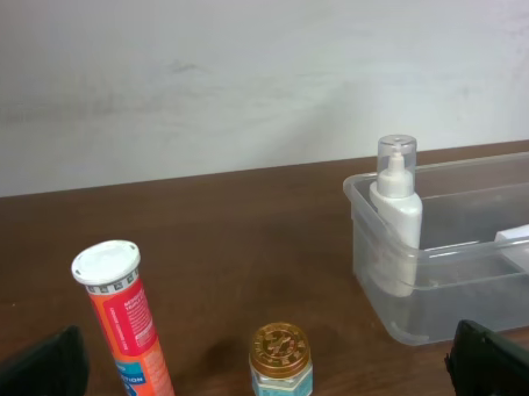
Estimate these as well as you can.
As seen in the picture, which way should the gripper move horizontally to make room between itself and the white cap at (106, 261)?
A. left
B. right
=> B
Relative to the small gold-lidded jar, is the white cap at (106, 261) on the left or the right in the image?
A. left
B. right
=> A
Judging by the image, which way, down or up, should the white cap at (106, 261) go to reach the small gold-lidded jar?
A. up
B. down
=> B
